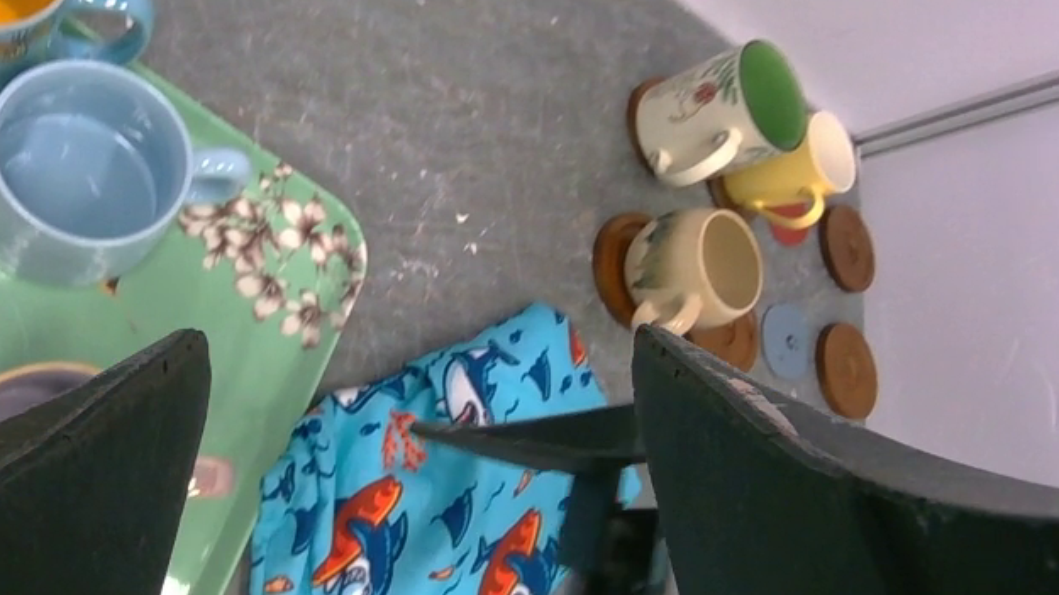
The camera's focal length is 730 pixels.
Taking x to grow rightward, would the offset dx = x_centre - x_object for the blue-grey coaster at <787, 336> be negative or positive?
Negative.
Would rotating the camera to the left push the cream mug at <692, 260> further from the centre of view?
Yes.
